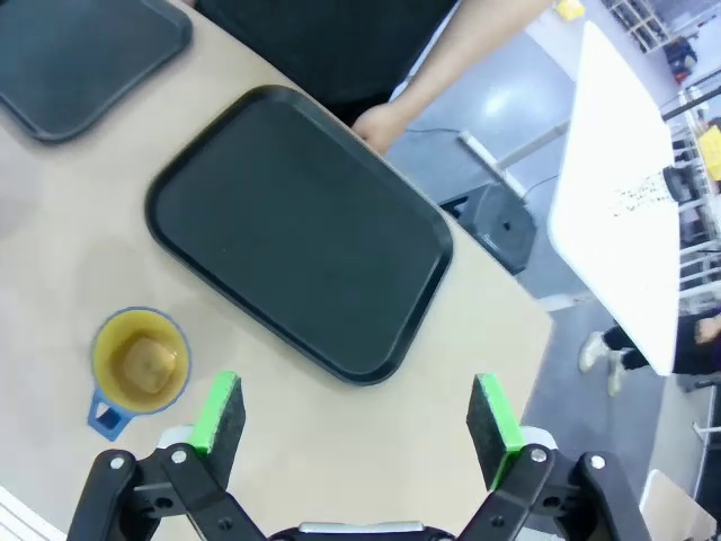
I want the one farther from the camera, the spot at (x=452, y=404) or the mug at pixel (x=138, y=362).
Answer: spot at (x=452, y=404)
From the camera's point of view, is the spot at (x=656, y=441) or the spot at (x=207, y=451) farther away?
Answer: spot at (x=656, y=441)
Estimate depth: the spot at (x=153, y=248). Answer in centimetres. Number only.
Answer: 38.8
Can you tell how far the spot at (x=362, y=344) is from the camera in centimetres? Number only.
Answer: 46.6
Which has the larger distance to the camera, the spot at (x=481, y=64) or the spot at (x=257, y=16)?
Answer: spot at (x=481, y=64)
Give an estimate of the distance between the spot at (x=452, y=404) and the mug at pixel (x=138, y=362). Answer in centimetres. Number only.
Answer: 38.1
